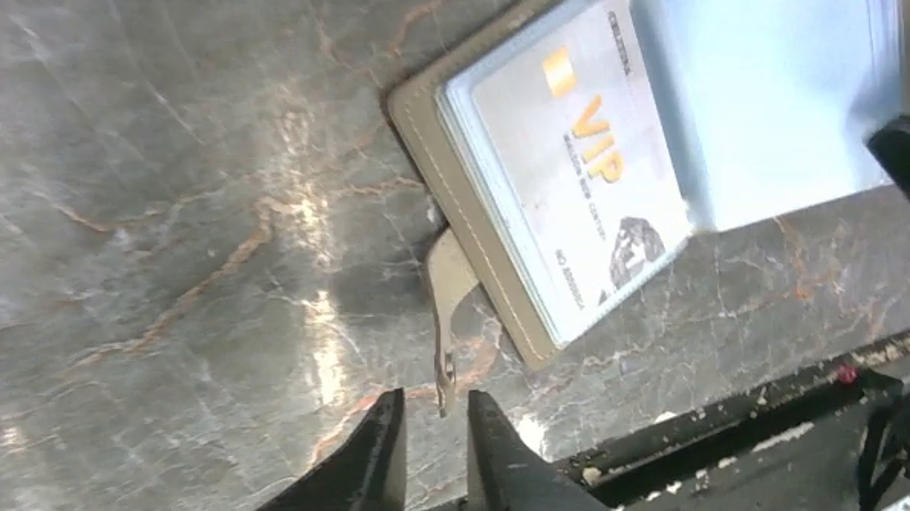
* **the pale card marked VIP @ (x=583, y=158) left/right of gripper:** Right
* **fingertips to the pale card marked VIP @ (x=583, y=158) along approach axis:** 83 mm
